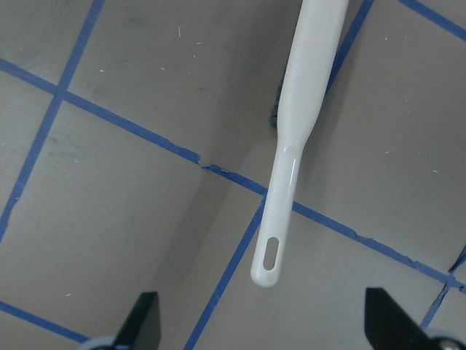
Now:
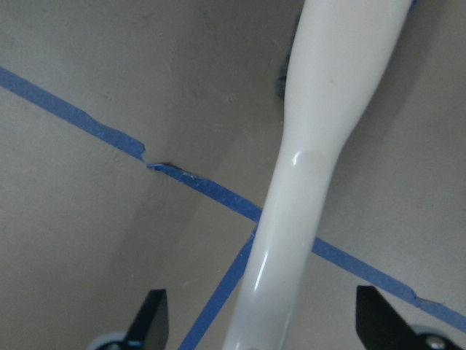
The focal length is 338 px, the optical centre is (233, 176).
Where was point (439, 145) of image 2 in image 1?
[356, 147]
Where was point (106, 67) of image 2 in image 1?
[180, 115]
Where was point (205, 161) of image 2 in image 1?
[233, 162]
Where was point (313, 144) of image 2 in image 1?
[291, 144]
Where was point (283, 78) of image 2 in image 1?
[273, 115]
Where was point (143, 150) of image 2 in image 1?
[199, 158]
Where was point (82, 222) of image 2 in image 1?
[163, 202]
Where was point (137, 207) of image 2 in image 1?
[196, 191]
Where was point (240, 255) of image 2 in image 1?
[255, 216]
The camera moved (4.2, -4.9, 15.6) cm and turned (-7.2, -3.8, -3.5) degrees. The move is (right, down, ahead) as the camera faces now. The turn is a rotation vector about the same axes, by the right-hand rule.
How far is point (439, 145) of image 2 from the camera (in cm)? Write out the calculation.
Match in image 1: (356, 147)
Lens distortion: small
With the camera's turn undone = (356, 147) rotated by (7.2, 3.8, 3.5) degrees = (388, 111)
Parallax in x = 388 - 439 = -51 px
Pixels from centre = 388 - 233 = 155 px
Depth = (focal length * move right - pixels from centre * move ahead) / parallax = (338 * 4.2 - 155 * 15.6) / (-51) = (1419.6 - 2418) / (-51) = -998.4 / (-51) = 19.6 cm
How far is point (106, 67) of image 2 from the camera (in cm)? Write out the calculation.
Match in image 1: (180, 115)
Lens distortion: small
With the camera's turn undone = (180, 115) rotated by (7.2, 3.8, 3.5) degrees = (207, 68)
Parallax in x = 207 - 106 = 101 px
Pixels from centre = 207 - 233 = -26 px
Depth = (focal length * move right - pixels from centre * move ahead) / parallax = (338 * 4.2 - (-26) * 15.6) / 101 = (1419.6 - (-405.6)) / 101 = 1825.2 / 101 = 18.1 cm
